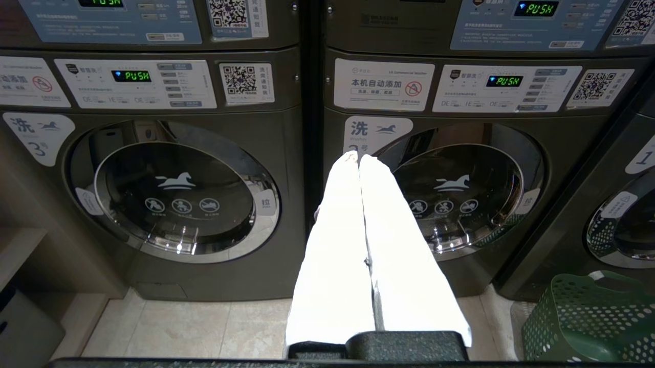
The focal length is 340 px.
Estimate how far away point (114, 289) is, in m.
1.258
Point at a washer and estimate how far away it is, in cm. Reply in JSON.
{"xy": [171, 162], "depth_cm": 82.4}
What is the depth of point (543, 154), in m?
0.817
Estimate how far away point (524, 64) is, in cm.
63.8
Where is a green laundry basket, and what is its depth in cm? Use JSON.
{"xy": [590, 323], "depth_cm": 117.4}
